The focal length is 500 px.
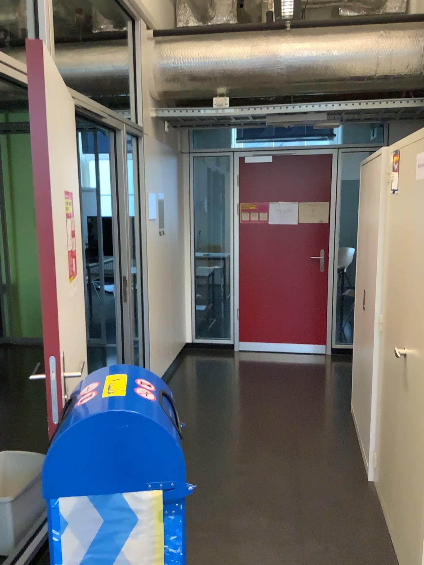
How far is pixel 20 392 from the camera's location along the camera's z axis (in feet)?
7.99

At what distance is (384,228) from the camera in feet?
8.23

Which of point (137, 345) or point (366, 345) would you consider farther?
point (137, 345)

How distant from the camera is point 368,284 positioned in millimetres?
3270

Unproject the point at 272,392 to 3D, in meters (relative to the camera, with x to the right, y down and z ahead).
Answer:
(0.52, 0.94, 4.31)

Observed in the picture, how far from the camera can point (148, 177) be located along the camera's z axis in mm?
3920

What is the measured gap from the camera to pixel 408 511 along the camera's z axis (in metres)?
2.06

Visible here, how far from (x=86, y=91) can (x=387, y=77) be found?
232cm

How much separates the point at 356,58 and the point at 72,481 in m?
3.52

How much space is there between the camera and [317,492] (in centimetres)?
279

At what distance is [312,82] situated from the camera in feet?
12.7

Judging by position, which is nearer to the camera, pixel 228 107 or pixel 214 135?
pixel 228 107

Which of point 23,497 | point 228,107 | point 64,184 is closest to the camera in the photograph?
point 64,184

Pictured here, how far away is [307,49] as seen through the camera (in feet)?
12.0

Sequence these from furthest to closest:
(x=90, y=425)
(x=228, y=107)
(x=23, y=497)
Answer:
(x=228, y=107)
(x=23, y=497)
(x=90, y=425)

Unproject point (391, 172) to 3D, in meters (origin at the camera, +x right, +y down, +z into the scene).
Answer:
(0.88, -0.53, 2.44)

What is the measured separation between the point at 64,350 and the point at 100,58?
2920mm

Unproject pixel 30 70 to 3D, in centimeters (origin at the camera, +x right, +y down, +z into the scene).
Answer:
(-69, -80, 187)

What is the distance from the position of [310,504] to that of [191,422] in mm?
1195

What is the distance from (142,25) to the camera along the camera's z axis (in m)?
3.81

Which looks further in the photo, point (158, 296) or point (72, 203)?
point (158, 296)

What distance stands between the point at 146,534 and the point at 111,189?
2.43m

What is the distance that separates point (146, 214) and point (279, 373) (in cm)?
206
